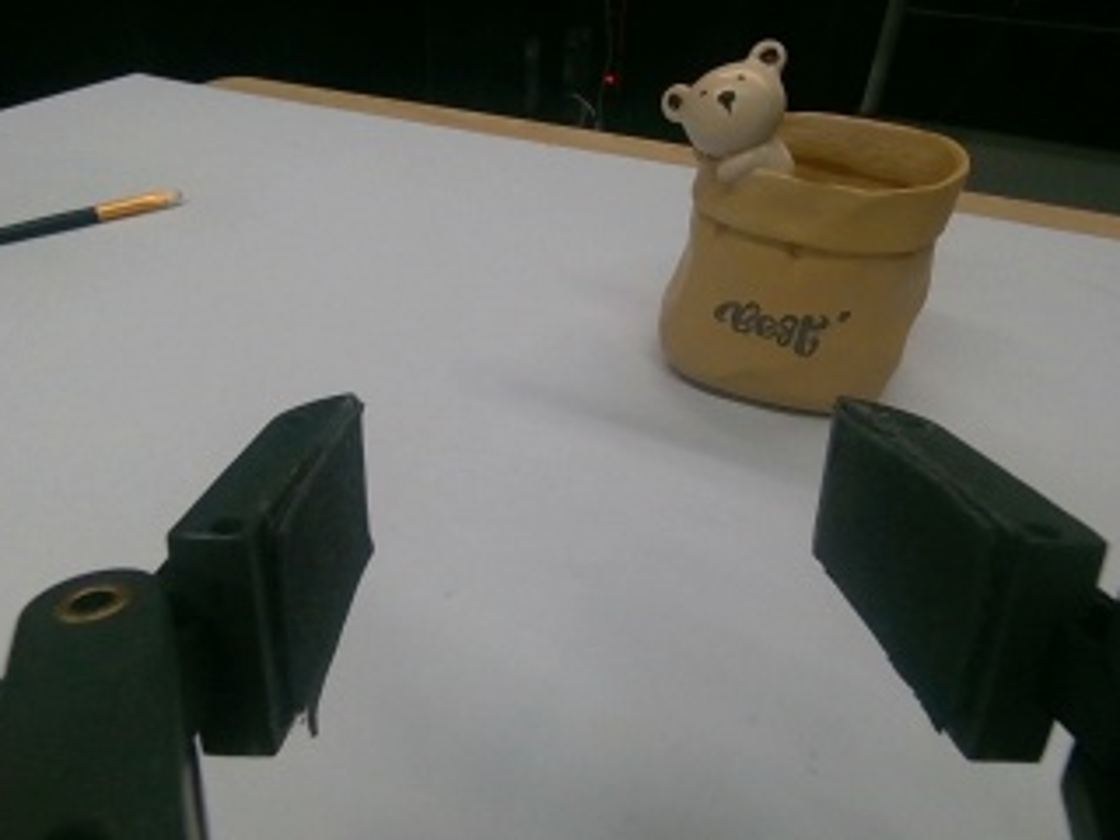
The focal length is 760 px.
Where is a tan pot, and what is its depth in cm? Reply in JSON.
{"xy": [792, 299], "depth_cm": 22.3}
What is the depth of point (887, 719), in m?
0.164
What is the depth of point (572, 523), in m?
0.213
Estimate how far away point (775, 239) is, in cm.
21.7
